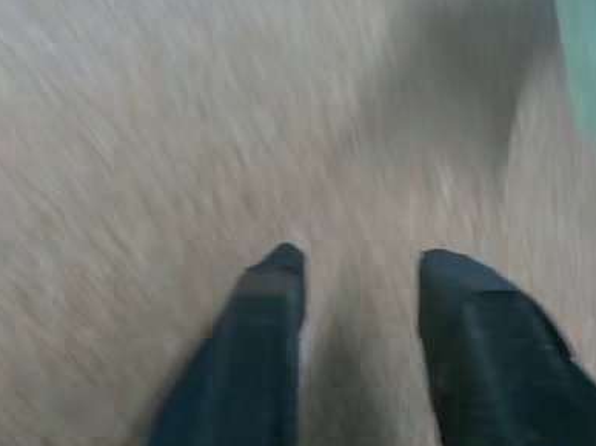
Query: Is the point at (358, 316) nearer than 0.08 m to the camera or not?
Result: No
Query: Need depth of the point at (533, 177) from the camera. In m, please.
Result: 0.172 m
